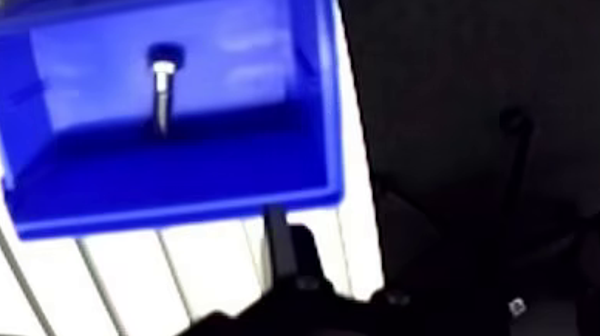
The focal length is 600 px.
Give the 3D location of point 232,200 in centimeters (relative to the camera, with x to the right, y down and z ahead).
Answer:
(-3.0, 1.4, 26.1)

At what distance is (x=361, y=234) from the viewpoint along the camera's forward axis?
363 mm

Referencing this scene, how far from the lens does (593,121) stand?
146.2cm

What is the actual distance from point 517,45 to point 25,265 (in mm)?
1255

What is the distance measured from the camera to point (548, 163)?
1.487 m

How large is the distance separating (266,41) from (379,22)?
99.1cm

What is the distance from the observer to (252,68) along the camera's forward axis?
1.001 feet

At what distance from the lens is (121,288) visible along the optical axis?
0.351 m

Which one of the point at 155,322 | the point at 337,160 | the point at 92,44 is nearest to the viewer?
the point at 337,160

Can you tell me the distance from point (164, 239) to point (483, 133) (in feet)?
3.914

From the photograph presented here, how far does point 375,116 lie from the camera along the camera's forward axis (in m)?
1.335

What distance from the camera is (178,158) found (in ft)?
0.966

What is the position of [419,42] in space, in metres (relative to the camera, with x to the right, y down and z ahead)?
(0.269, -0.273, 1.277)

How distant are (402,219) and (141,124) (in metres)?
1.147

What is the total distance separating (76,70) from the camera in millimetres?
289

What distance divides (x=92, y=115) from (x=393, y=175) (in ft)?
3.806

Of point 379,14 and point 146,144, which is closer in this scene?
point 146,144

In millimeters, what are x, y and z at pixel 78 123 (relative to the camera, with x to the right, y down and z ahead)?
(-118, -24, 301)

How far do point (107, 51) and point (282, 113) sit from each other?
0.098m

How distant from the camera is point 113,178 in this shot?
281 millimetres

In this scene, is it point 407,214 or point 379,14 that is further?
point 407,214

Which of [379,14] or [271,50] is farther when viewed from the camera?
[379,14]

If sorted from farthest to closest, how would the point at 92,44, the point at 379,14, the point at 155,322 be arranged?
the point at 379,14
the point at 155,322
the point at 92,44
